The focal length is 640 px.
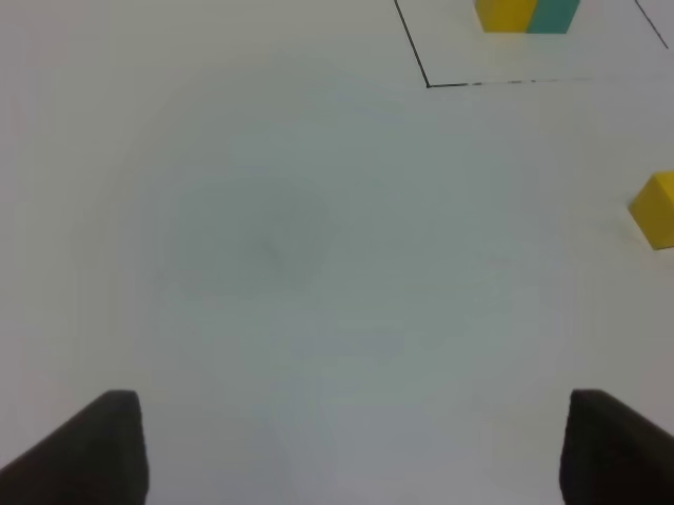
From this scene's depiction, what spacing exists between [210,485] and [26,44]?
365 mm

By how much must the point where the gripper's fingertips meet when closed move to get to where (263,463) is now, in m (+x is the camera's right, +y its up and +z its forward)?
(-0.045, -0.078, 0.211)

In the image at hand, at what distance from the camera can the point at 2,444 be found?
0.324 m

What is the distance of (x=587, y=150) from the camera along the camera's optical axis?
0.488 m

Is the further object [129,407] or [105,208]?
[105,208]

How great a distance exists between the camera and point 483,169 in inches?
18.39

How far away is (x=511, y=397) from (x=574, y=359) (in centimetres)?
5.0

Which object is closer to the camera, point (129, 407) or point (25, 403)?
point (129, 407)

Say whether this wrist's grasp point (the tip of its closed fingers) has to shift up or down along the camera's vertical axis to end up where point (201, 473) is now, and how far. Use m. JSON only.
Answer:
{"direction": "down", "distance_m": 0.081}

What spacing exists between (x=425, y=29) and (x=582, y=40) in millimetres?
139

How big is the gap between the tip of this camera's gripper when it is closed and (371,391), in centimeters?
24.4

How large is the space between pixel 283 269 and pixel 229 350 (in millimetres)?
64

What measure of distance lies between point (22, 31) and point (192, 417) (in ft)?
1.133

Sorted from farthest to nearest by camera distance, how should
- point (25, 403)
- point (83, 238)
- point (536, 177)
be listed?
1. point (536, 177)
2. point (83, 238)
3. point (25, 403)

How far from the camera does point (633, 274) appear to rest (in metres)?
0.428

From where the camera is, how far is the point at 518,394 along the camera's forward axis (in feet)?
1.221

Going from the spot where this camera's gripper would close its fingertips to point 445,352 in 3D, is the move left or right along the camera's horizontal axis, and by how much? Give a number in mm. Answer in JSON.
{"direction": "right", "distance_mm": 58}

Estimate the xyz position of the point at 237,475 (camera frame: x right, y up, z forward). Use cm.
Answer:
(-5.4, -11.2, 33.0)

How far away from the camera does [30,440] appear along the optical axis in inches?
12.86

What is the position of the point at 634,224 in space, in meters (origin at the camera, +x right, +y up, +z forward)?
(0.205, 0.023, 0.453)

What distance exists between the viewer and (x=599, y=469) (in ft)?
0.354

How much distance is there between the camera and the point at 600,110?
51.5cm

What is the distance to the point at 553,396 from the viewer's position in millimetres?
373

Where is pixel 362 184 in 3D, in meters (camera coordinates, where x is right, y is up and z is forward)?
(0.014, 0.051, 0.447)

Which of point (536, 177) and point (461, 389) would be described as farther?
point (536, 177)

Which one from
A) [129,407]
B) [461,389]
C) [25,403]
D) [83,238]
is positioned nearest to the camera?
[129,407]

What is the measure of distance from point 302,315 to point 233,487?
0.347 ft
